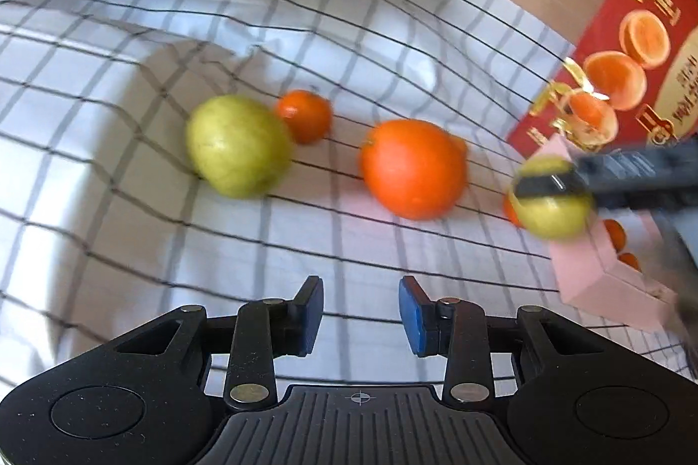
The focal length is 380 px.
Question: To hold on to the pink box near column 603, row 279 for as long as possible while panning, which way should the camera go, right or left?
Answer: Right.

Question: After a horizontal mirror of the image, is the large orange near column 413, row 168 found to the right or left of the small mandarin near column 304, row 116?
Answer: Left.

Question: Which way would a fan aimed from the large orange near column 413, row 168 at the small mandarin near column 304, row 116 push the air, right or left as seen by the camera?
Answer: Left.

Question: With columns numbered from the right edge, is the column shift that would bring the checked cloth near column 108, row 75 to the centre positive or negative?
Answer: Negative.

